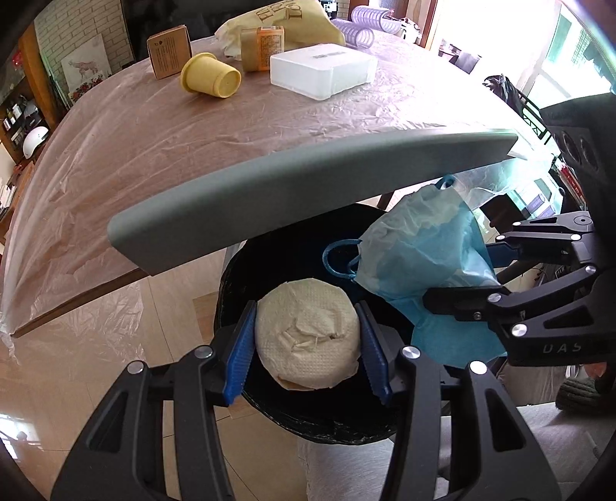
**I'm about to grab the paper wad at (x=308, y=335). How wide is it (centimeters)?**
~4.6 centimetres

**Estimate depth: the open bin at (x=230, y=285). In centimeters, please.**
~20.1 centimetres

